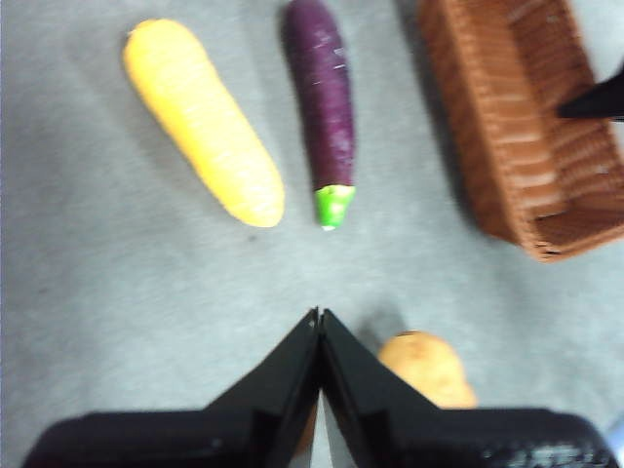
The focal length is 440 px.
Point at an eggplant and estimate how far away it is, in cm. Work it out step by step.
Location: (315, 49)
Edges: (302, 116), (351, 107)
Apparent size = √((351 − 302)² + (116 − 107)²) = 50 px
Actual size ≈ 3.8 cm
Distance from the camera = focal length × actual size ÷ apparent size = 440 × 3.8 ÷ 50 = 33.4 cm
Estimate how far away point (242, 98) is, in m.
0.31
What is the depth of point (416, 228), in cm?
36.1
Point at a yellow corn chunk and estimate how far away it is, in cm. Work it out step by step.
Location: (174, 77)
Edges: (141, 22), (267, 226)
Apparent size = √((267 − 141)² + (226 − 22)²) = 240 px
Actual size ≈ 13.6 cm
Distance from the camera = focal length × actual size ÷ apparent size = 440 × 13.6 ÷ 240 = 24.9 cm
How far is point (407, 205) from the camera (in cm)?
36.1
